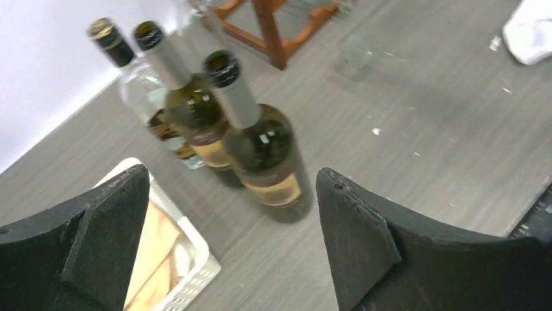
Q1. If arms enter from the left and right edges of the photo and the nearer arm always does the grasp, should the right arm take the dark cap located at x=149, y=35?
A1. no

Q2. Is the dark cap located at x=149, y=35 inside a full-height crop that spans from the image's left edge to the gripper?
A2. yes

